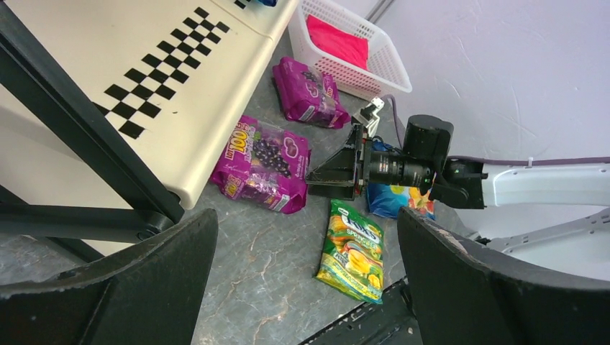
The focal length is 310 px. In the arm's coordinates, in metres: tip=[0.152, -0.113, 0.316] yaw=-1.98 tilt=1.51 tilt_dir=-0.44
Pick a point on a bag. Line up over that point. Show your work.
Bag: pixel (259, 172)
Spot straight below the gripper: (243, 263)
Offset right in the image ≈ 0.066 m
Offset up in the image ≈ 0.203 m
Image right, in the arm's axes = (cos(yaw), sin(yaw)) = (cos(-1.98), sin(-1.98)) = (-0.398, -0.917)
Image up, in the arm's axes = (-sin(yaw), cos(yaw)) = (0.917, -0.398)
Move = offset right × image right + offset up × image up = 0.066 × (-0.398, -0.917) + 0.203 × (0.917, -0.398) = (0.160, -0.141) m
Goal = tip + move = (0.152, -0.113) + (0.160, -0.141) = (0.312, -0.254) m
Length of the move = √(0.160² + (-0.141)²) = 0.213 m
Lined up before the move (within 0.02 m)? 0.213 ≥ 0.02, so no
